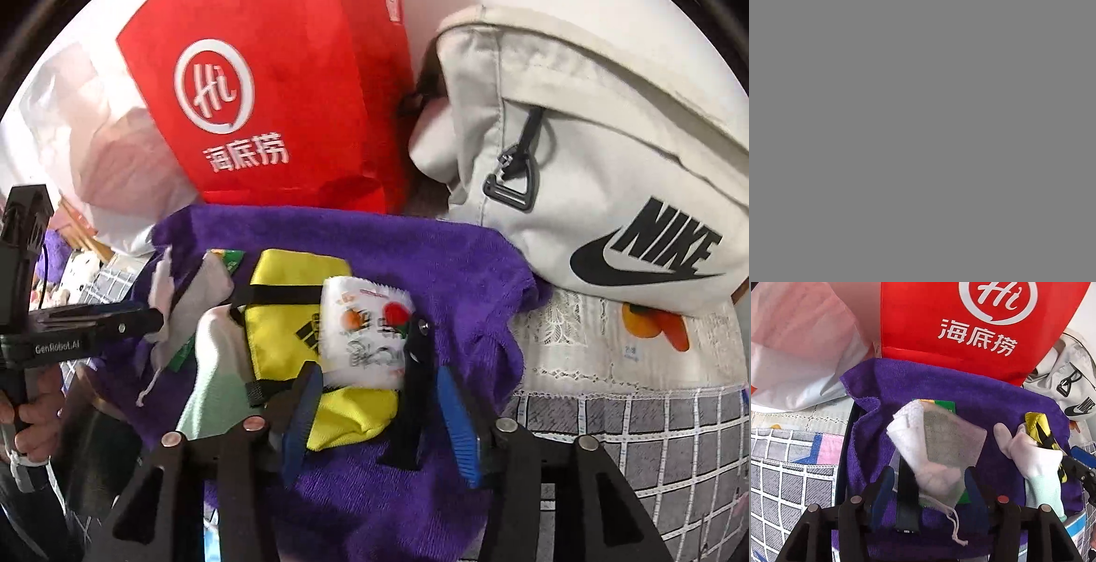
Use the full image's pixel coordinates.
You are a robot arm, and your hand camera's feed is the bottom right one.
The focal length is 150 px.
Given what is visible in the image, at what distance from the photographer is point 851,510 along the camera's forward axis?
2.53 inches

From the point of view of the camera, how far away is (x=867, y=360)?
16.8 cm

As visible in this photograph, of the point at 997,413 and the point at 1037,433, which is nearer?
the point at 1037,433

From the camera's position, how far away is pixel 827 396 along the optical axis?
15.8 cm

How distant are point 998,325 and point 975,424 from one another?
0.129 m

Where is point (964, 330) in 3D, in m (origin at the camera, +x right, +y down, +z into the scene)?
(0.043, -0.102, 0.144)

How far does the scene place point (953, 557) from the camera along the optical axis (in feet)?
0.299

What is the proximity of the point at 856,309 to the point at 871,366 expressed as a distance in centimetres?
8.1

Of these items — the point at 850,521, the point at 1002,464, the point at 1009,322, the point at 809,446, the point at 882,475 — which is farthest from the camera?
the point at 1002,464

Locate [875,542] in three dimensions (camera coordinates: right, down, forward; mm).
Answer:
(-45, 107, 101)

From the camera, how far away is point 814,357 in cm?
11.4

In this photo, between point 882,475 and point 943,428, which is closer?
point 882,475

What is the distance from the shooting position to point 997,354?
0.169 m

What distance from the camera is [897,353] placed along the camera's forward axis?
7.13 inches

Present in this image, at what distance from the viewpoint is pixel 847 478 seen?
0.394 feet

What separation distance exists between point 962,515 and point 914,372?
17.3 cm

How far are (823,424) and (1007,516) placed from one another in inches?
8.02

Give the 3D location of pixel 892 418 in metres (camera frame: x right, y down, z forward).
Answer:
(-0.037, -0.005, 0.178)

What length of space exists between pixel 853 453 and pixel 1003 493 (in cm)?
17.3

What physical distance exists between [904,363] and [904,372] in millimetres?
12

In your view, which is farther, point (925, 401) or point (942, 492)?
point (925, 401)

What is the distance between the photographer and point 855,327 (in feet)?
0.477

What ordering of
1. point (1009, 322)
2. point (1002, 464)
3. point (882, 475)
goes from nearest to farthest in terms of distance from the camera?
point (882, 475)
point (1009, 322)
point (1002, 464)
